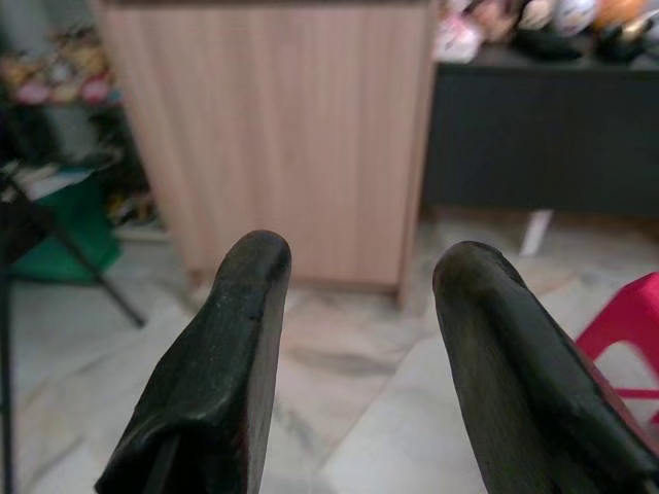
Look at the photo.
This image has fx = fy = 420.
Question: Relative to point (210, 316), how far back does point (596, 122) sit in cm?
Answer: 83.9

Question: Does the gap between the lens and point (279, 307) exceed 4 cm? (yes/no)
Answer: yes

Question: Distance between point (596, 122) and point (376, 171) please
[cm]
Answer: 50.3

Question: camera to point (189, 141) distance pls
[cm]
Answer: 86.5

